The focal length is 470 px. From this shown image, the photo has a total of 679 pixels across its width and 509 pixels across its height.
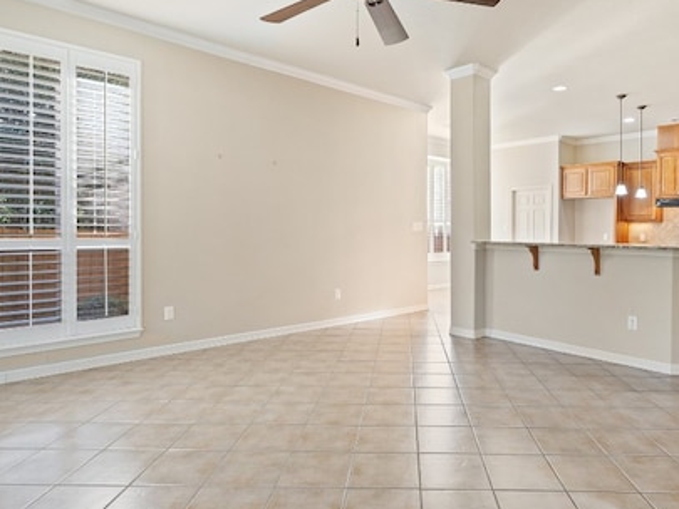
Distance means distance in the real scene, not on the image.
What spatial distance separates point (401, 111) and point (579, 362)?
3.86 meters

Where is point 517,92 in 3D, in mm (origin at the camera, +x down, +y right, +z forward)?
(-2013, 2219, 5572)

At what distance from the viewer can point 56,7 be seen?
3.86 metres

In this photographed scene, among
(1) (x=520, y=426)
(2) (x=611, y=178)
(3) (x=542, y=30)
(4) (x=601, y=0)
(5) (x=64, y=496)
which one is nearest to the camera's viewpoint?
(5) (x=64, y=496)

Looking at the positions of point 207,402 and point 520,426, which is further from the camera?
point 207,402

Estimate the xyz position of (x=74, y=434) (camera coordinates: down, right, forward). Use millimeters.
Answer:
(990, -1438, 2897)

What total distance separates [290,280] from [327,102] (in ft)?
6.80

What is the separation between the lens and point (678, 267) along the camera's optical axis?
11.4 feet

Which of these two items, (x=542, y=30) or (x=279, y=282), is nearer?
(x=542, y=30)

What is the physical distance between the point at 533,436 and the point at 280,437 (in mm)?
1389

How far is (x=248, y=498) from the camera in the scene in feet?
6.98

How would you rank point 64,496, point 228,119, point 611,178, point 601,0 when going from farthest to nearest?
point 611,178 → point 228,119 → point 601,0 → point 64,496

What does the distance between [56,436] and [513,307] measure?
12.5ft

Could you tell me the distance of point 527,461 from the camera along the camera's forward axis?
89.4 inches

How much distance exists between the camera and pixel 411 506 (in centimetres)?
197

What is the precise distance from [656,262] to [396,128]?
11.8 ft

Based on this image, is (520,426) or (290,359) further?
(290,359)

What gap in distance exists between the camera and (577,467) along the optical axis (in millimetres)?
2173

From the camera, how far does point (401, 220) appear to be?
6256mm

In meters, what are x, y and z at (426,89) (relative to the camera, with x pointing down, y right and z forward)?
(-2.02, 1.08, 5.60)

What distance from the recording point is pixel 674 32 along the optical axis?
364cm

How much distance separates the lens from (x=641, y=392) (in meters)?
3.12

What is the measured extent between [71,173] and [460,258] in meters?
3.56
